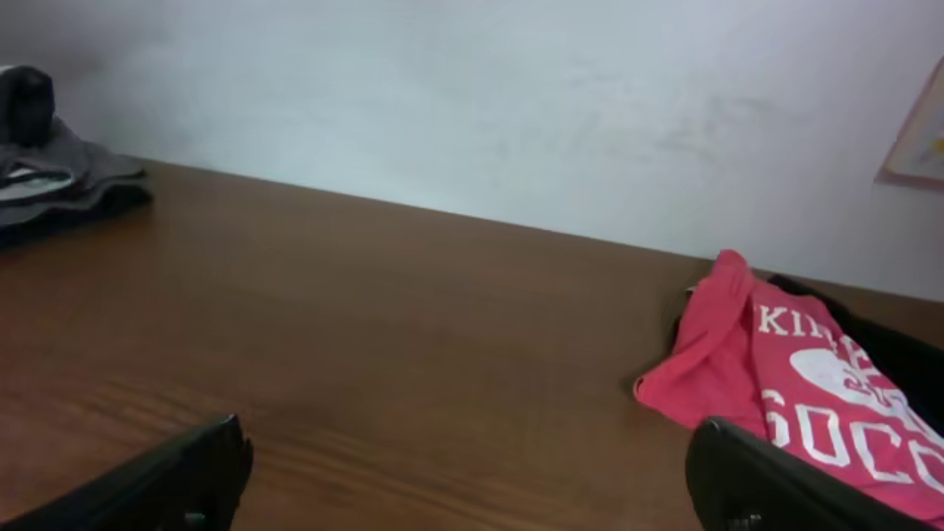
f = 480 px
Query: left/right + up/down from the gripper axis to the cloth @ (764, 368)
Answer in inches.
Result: right 8.7 inches, down 5.8 inches
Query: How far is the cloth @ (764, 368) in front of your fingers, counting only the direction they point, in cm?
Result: about 22.3 centimetres
